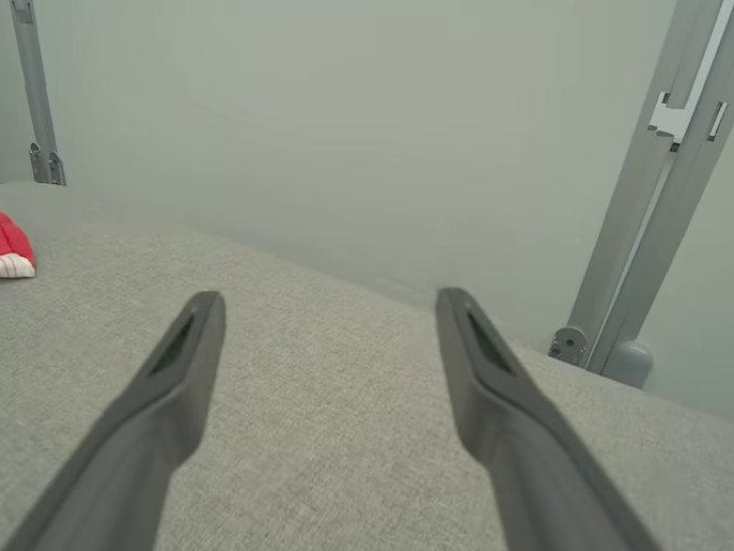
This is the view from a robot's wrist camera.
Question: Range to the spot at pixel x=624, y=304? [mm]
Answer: 618 millimeters.

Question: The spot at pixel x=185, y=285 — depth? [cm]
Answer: 37.1 centimeters.

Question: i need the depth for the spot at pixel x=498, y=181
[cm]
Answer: 61.7 centimeters.

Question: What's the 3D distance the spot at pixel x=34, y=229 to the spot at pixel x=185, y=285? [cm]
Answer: 17.0 centimeters.

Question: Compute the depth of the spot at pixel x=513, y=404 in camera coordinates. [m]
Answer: 0.083 meters.

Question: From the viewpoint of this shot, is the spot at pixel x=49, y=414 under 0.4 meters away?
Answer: Yes.

